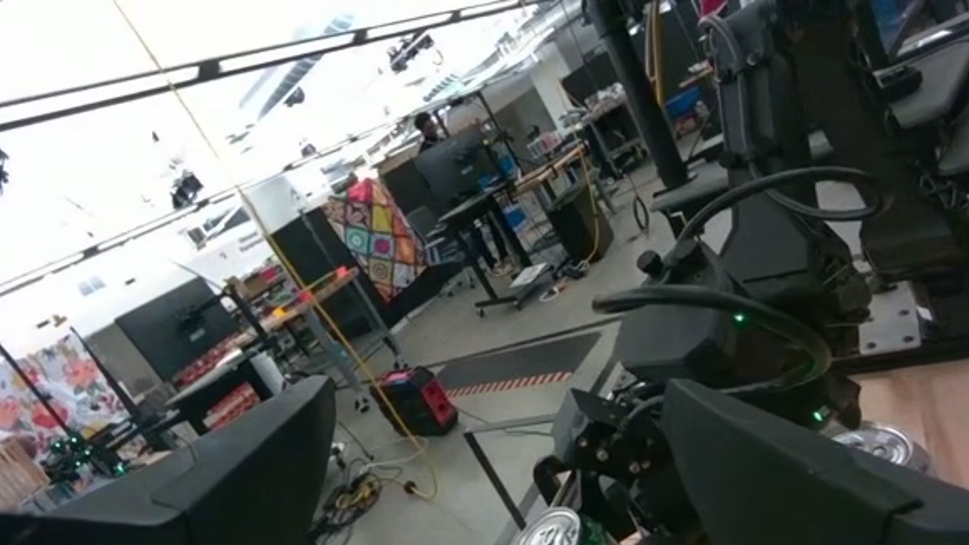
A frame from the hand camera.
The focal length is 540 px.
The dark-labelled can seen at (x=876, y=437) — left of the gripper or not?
no
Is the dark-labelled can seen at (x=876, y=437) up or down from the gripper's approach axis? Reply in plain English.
In the gripper frame, the vertical direction toward the dark-labelled can seen at (x=876, y=437) is down.
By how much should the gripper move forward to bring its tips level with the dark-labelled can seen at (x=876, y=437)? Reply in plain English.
Ignoring sideways offset, the dark-labelled can seen at (x=876, y=437) is ahead of the fingertips along the tool axis by 188 mm.
